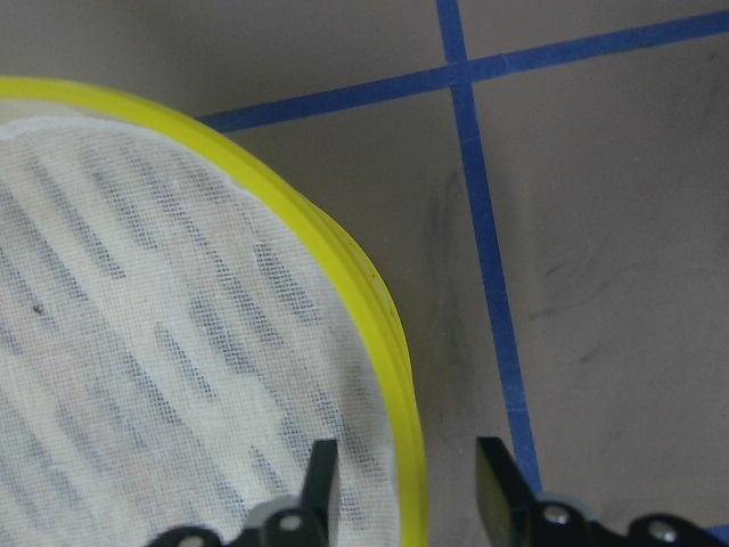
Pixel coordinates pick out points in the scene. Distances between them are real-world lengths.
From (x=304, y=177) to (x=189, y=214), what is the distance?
9.5cm

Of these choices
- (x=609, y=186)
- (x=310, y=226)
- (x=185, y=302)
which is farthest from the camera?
(x=609, y=186)

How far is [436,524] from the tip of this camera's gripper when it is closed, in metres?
0.116

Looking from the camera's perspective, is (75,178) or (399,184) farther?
(399,184)

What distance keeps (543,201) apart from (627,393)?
0.099 meters

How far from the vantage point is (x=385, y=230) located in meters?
0.251

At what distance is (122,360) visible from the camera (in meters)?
0.168

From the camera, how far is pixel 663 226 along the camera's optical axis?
245 millimetres

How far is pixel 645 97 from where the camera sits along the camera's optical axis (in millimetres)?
243

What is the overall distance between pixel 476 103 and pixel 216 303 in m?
0.155

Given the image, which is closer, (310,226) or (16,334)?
(310,226)

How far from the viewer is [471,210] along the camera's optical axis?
0.817ft

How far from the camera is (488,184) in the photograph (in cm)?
24.8

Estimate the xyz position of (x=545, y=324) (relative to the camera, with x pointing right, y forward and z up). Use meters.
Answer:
(0.082, 0.249, -0.026)

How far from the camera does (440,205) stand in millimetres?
250

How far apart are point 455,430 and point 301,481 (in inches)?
4.23

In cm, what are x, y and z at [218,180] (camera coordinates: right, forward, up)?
(-4.6, 15.8, 2.7)

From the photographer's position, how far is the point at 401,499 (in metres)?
0.135

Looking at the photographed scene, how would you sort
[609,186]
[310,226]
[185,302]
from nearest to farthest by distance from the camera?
1. [310,226]
2. [185,302]
3. [609,186]

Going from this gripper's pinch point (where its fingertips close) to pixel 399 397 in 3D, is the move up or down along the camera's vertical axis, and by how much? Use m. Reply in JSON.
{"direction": "up", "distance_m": 0.028}

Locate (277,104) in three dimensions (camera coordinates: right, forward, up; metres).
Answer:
(-0.045, 0.252, 0.079)

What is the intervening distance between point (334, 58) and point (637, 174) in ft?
0.499

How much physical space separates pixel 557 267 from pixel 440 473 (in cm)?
11.4

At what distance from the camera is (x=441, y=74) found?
0.248 metres

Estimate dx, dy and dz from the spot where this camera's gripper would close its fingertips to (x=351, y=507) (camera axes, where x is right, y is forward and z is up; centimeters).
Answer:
(-1.7, 0.5, -1.4)

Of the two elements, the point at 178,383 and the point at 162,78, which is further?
the point at 162,78

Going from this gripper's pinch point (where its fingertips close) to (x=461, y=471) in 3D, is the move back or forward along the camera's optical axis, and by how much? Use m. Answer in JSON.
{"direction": "forward", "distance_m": 0.094}
